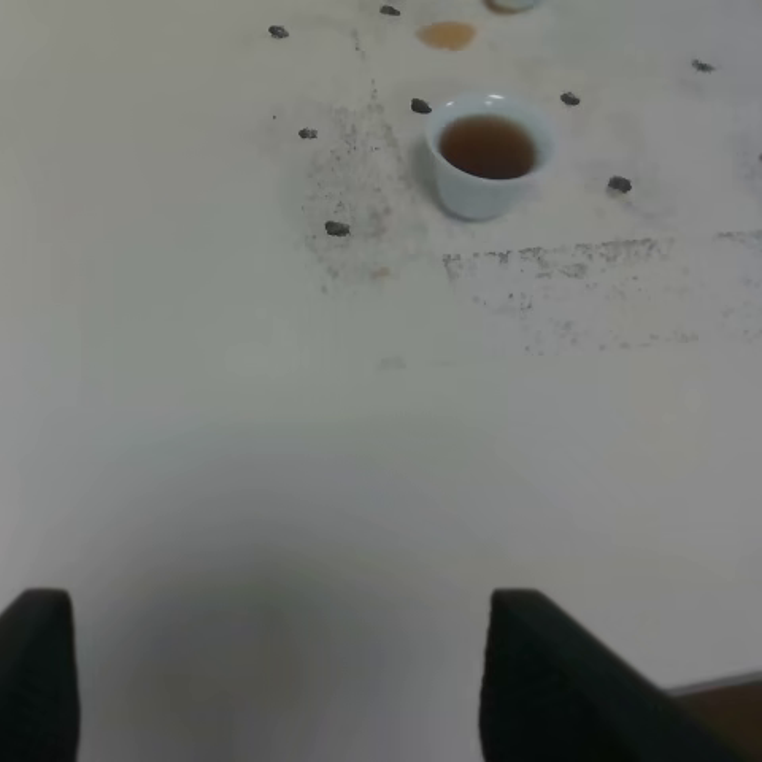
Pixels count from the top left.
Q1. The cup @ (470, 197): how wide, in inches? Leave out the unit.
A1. 2.1

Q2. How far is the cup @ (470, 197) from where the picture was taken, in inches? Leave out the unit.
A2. 16.9

